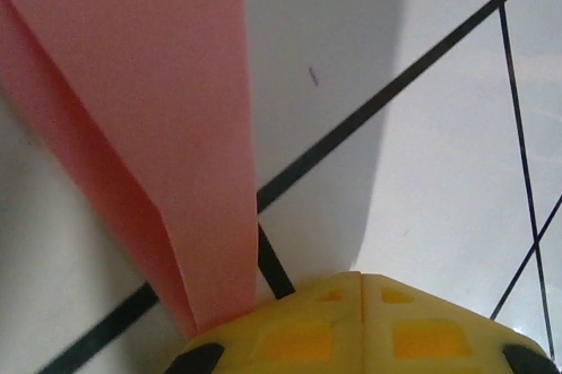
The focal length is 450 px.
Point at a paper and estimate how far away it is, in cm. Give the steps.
Location: (126, 31)
Edges: (16, 102), (249, 90)
Size in the image = √((249 − 16)² + (102 − 90)²) = 233 px
True size ≈ 3.1 cm
Distance from the camera = focal length × true size ÷ size in the image = 450 × 3.1 ÷ 233 = 6.0 cm
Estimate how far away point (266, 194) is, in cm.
7.9
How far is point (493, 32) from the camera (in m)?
0.132
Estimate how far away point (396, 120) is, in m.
0.103
